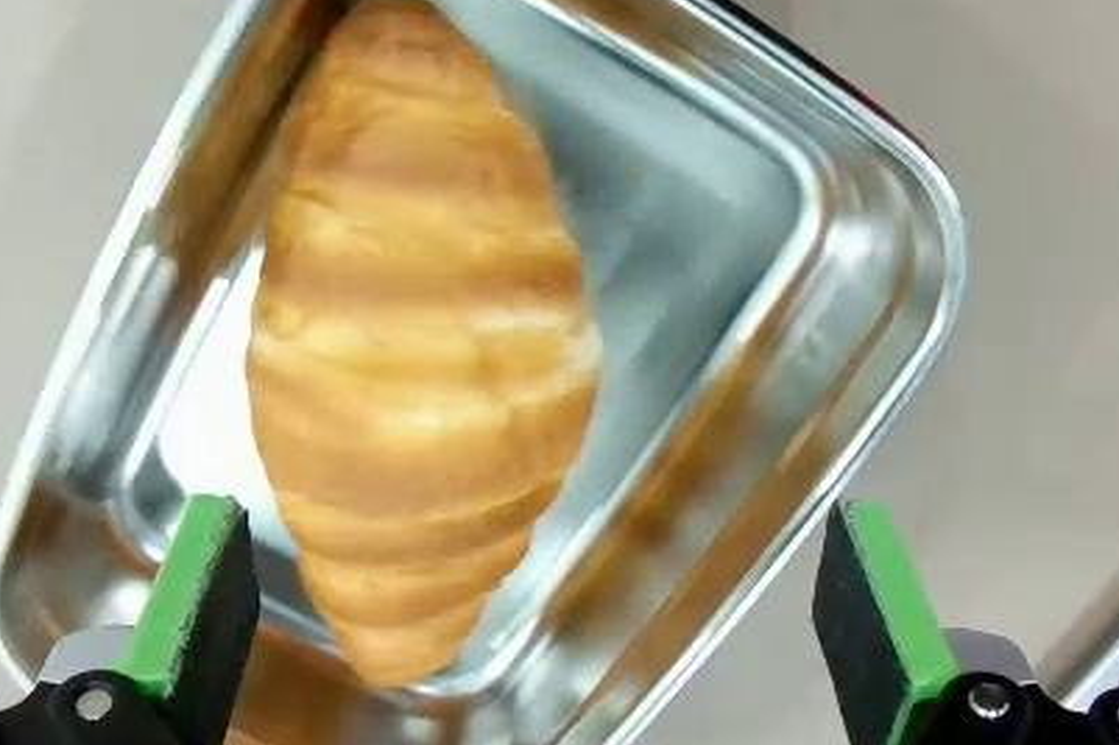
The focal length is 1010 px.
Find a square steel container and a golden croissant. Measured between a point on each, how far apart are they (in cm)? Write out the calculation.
Square steel container: at (872, 274), depth ≈ 18.3 cm
Golden croissant: at (417, 327), depth ≈ 17.1 cm
Gap across the image ≈ 8.4 cm
Depth gap = 18.3 - 17.1 = 1.2 cm
Distance = sqrt(gap across the image^2 + depth gap^2) = sqrt(8.4^2 + 1.2^2) = 8.5 cm
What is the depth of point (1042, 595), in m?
0.240
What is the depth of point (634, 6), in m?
0.179
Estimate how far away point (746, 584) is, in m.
0.172
